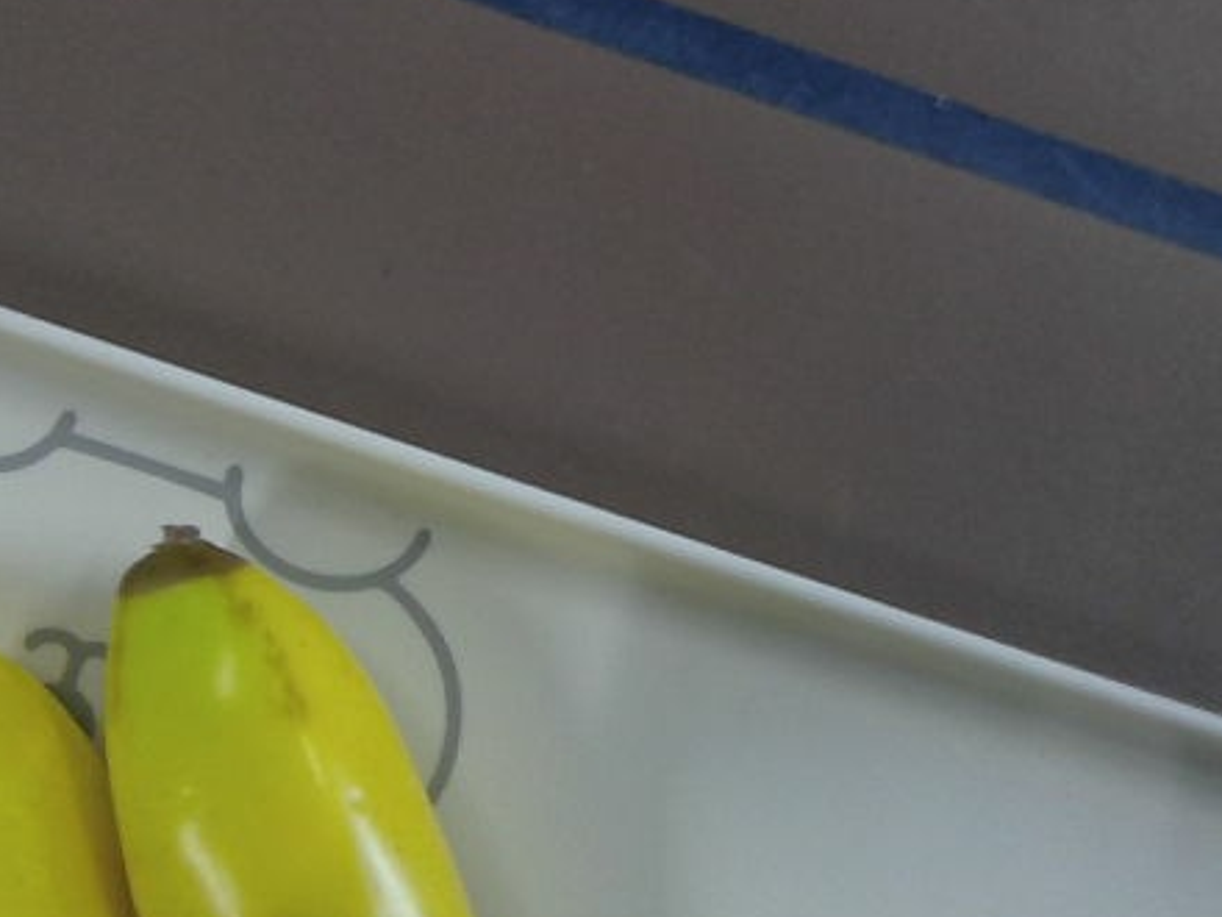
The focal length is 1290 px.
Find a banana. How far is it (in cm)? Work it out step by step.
Pixel: (284, 851)
Opposite edges: (118, 827), (403, 743)
Size in pixels = sqrt((403 - 118)**2 + (827 - 743)**2) = 297 px
Actual size ~ 3.6 cm
Depth = focal length * actual size / size in pixels = 1290 * 3.6 / 297 = 15.6 cm
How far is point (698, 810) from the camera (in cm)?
19.0
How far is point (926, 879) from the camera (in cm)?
19.0
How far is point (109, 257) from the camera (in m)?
0.192
